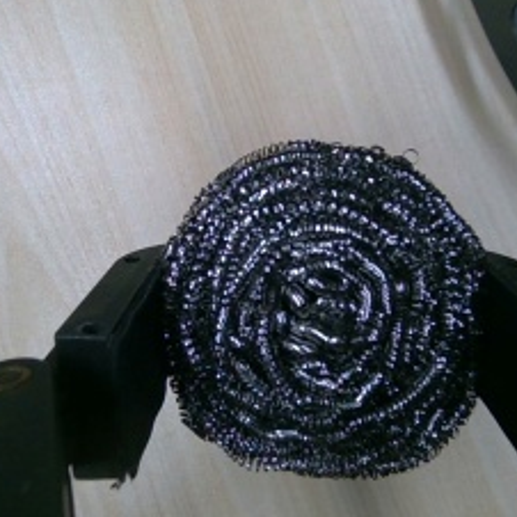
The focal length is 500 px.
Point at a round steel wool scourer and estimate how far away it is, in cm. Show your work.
Pixel: (323, 273)
Edge pixels: (312, 473), (330, 144)
Size in pixels = √((330 - 312)² + (473 - 144)²) = 329 px
Real size ≈ 5.6 cm
Depth = focal length × real size / size in pixels = 500 × 5.6 / 329 = 8.5 cm
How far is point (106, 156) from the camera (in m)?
0.159
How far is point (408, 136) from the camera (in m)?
0.159
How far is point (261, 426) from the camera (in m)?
0.084
